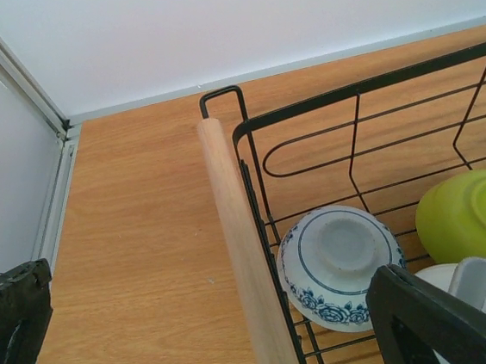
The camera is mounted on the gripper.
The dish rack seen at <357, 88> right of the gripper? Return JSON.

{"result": true}

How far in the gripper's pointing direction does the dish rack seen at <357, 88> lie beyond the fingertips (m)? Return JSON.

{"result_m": 0.220}

